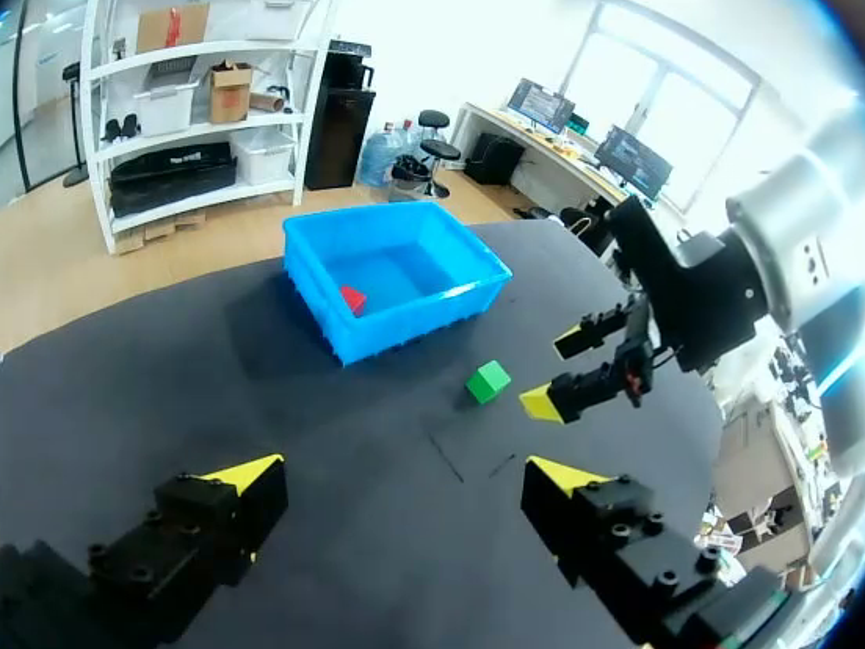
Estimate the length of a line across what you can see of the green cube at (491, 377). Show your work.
Physical size ≈ 4.1 cm
Endpoints: (474, 395), (502, 367)
Size in pixels = √((502 - 474)² + (395 - 367)²) = 40 px
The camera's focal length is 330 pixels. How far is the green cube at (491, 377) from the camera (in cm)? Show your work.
Depth = focal length × physical size / size in pixels = 330 × 4.1 / 40 = 33.8 cm
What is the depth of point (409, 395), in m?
0.320
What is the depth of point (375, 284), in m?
0.401
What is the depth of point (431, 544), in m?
0.232
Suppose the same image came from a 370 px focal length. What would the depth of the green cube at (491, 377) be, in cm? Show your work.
Depth = focal length × physical size / size in pixels = 370 × 4.1 / 40 = 37.9 cm
